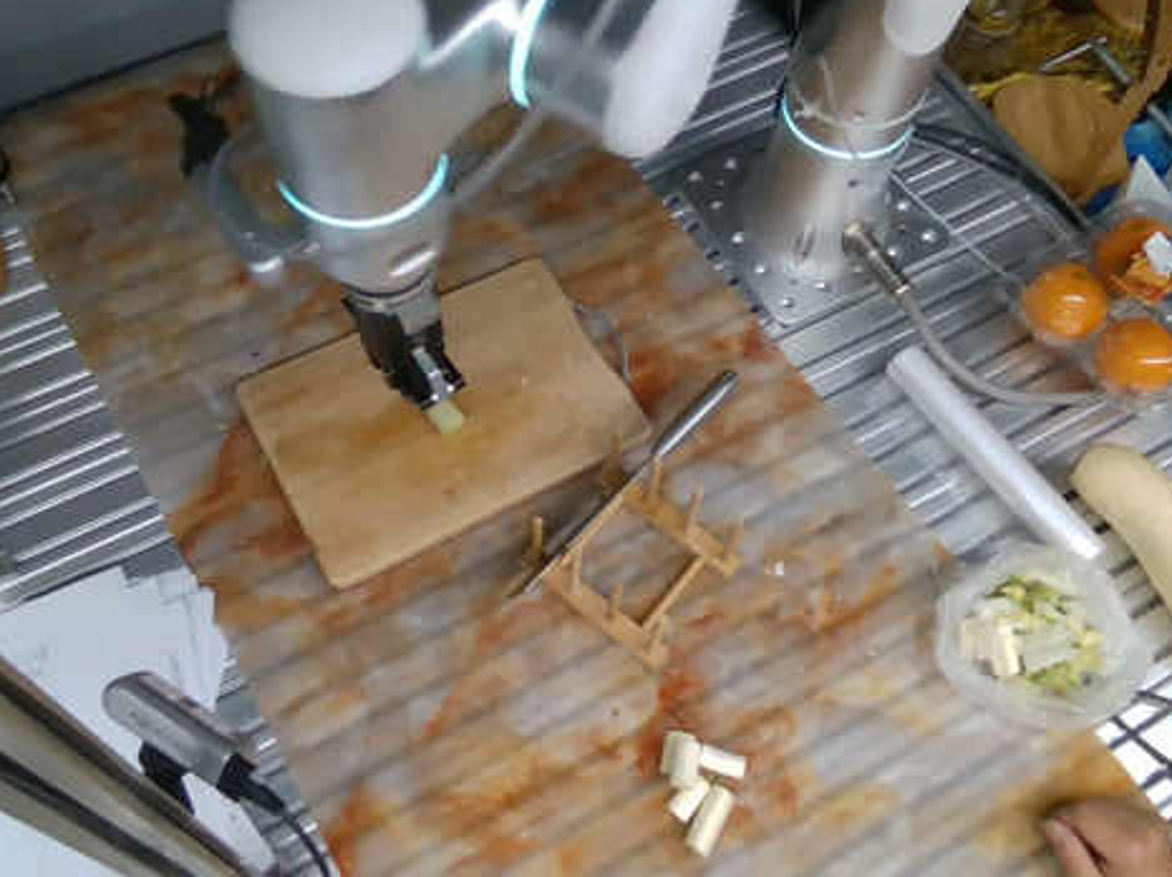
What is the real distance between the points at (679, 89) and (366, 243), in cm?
20.3
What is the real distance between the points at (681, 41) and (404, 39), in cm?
14.4
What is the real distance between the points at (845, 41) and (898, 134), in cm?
12.7
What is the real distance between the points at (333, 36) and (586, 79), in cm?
14.2
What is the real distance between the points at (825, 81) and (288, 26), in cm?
61.9
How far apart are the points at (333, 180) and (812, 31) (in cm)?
56.3
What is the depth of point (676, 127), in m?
0.65
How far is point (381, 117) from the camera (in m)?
0.59
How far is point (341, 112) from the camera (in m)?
0.58
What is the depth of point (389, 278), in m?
0.72
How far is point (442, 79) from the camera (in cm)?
60.7
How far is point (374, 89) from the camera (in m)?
0.57
